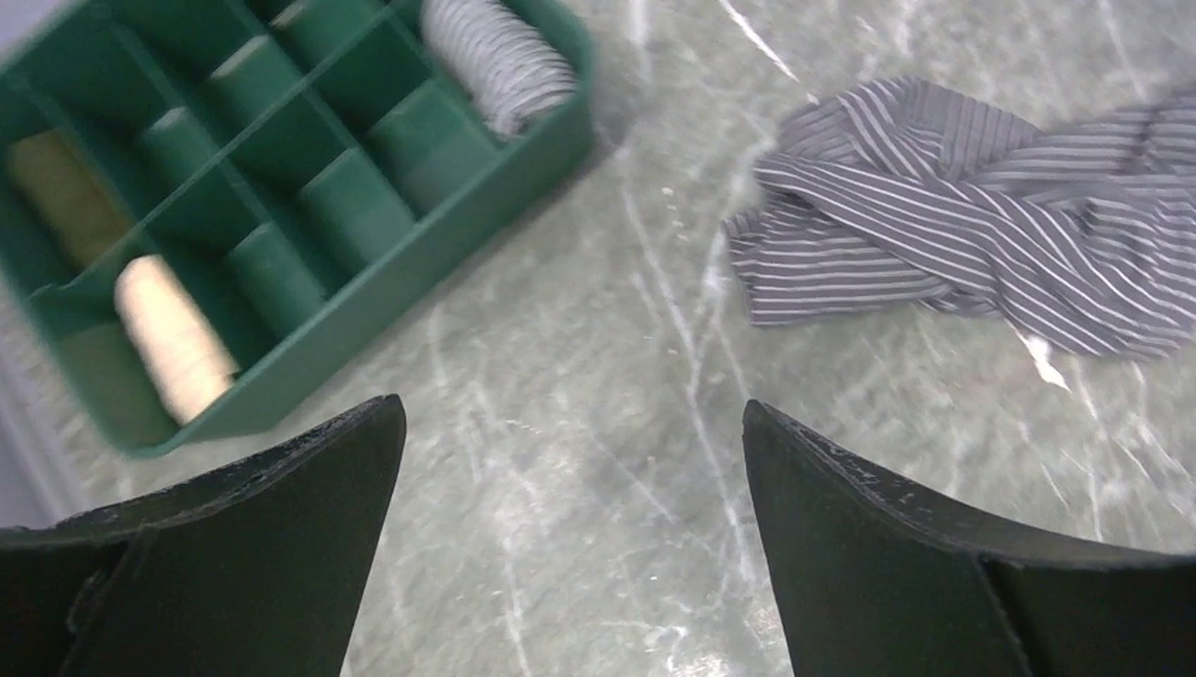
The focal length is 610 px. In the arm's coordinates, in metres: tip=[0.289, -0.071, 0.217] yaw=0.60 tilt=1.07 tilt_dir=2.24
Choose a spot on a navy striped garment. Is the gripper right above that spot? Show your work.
Navy striped garment: pixel (952, 210)
Going straight down, the gripper lands at: (631, 435)
Error right in the image ≈ 0.182 m
Error up in the image ≈ 0.125 m
Image right, in the arm's axes = (cos(yaw), sin(yaw)) = (cos(0.60), sin(0.60)) = (0.825, 0.565)
Image up, in the arm's axes = (-sin(yaw), cos(yaw)) = (-0.565, 0.825)
Move = error right · image right + error up · image up = 0.182 · (0.825, 0.565) + 0.125 · (-0.565, 0.825) = (0.080, 0.206) m
New position = tip + move = (0.289, -0.071) + (0.080, 0.206) = (0.369, 0.135) m
Length of the move = √(0.080² + 0.206²) = 0.221 m
Lined up (within 0.02 m)? 0.221 ≥ 0.02, so no
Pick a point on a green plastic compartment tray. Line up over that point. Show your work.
Green plastic compartment tray: pixel (267, 120)
Going straight down, the gripper lands at: (631, 435)
Error right in the image ≈ -0.189 m
Error up in the image ≈ 0.162 m
Image right, in the arm's axes = (cos(yaw), sin(yaw)) = (cos(0.60), sin(0.60)) = (0.825, 0.565)
Image up, in the arm's axes = (-sin(yaw), cos(yaw)) = (-0.565, 0.825)
Move = error right · image right + error up · image up = -0.189 · (0.825, 0.565) + 0.162 · (-0.565, 0.825) = (-0.247, 0.027) m
New position = tip + move = (0.289, -0.071) + (-0.247, 0.027) = (0.042, -0.044) m
Length of the move = √((-0.247)² + 0.027²) = 0.248 m
Lined up before the move (within 0.02 m)? 0.248 ≥ 0.02, so no
